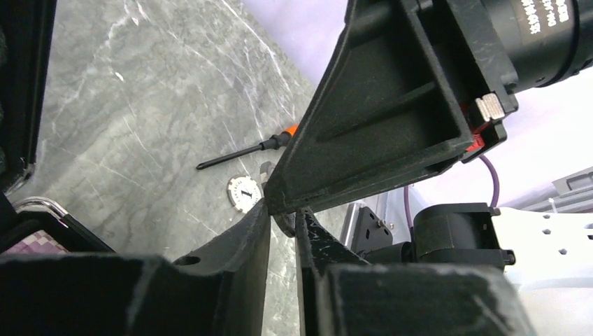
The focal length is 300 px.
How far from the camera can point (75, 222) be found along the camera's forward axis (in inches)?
6.17

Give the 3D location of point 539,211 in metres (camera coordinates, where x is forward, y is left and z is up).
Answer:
(0.531, -0.434, -0.073)

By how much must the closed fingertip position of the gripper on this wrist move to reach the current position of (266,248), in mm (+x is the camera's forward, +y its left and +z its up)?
(-36, 5, -12)

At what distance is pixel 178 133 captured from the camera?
268 mm

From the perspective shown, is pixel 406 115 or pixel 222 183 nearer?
pixel 406 115

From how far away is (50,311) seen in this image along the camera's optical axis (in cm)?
3.0

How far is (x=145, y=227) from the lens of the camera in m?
0.215

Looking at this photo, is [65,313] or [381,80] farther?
[381,80]

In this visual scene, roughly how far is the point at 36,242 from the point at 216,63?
0.854 feet

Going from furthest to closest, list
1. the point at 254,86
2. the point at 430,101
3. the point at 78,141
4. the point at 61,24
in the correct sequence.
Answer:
the point at 254,86 > the point at 61,24 > the point at 78,141 > the point at 430,101

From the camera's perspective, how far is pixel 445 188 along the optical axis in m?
0.588

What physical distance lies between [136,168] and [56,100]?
0.069 metres

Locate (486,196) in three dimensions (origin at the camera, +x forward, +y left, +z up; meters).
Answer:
(0.565, -0.360, -0.050)

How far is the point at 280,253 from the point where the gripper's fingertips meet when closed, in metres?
0.157

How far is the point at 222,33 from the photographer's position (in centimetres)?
37.4

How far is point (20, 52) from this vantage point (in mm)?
91

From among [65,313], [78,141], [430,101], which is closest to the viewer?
[65,313]

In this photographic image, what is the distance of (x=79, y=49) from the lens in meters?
0.235

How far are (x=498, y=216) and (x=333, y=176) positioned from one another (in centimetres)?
22.7

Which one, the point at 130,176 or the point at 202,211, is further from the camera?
the point at 202,211

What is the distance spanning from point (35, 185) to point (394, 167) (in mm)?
206

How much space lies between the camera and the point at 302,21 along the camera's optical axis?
0.480 metres

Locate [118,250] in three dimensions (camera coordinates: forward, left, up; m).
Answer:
(0.196, 0.116, -0.053)

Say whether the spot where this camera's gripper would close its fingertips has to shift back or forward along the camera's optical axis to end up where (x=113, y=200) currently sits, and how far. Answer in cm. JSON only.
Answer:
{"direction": "forward", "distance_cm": 5.8}

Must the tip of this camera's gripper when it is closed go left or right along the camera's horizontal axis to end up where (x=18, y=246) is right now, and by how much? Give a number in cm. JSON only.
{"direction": "left", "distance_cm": 11.3}

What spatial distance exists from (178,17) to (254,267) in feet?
1.107

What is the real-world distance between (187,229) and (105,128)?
0.319 feet
